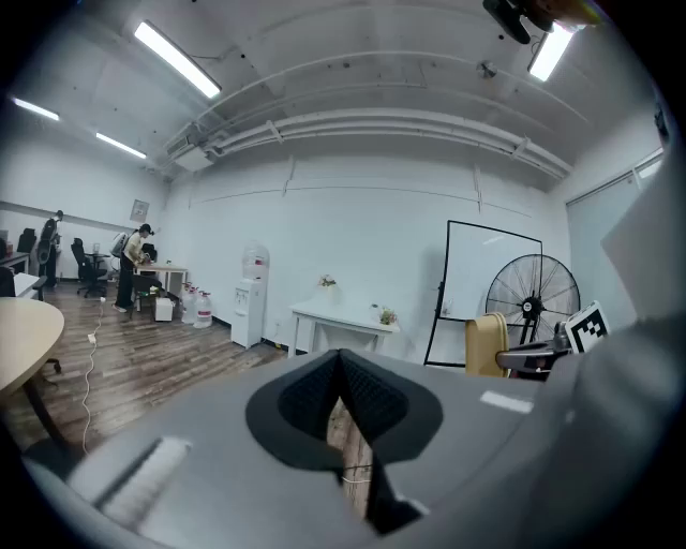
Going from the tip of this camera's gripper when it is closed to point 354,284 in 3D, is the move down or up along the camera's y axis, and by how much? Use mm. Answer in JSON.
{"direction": "down", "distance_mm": 85}

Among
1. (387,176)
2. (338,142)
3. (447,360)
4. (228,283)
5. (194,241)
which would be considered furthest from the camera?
(194,241)

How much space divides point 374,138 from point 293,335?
103.25 inches

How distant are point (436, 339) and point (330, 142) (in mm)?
2931

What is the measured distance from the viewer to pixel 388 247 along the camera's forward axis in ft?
5.662

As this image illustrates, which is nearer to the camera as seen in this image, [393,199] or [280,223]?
[393,199]

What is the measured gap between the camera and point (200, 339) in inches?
63.31

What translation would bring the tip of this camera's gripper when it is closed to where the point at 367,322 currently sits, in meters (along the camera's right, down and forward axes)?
(0.199, 0.330, 1.085)

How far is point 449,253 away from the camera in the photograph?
1.306 m

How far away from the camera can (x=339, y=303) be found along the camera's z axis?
1805 mm

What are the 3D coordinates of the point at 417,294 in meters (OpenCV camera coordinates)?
(0.838, 0.239, 1.636)

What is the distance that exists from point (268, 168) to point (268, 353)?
8.794ft

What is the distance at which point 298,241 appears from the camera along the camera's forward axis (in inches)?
77.18

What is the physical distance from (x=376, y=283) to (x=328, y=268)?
575 millimetres

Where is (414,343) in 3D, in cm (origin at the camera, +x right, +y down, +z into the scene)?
(82.4, 79.4, 161.1)

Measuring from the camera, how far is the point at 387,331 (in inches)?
44.08

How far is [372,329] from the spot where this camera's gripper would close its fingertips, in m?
1.128

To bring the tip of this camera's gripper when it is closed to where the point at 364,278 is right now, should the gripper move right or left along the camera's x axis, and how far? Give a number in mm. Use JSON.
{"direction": "right", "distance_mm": 268}

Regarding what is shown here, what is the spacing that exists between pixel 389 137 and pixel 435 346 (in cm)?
273.3

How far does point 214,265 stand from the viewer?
228.0 cm

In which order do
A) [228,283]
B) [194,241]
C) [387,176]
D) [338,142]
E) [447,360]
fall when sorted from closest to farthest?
[447,360], [387,176], [338,142], [228,283], [194,241]

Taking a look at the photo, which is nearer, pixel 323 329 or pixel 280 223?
pixel 323 329

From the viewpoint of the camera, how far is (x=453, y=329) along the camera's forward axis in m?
1.480

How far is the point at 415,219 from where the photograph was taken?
167.6 cm

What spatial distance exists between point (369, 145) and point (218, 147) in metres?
2.347

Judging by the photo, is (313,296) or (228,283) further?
(228,283)

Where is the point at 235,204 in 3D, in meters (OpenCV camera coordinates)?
(-1.717, -1.119, 2.256)
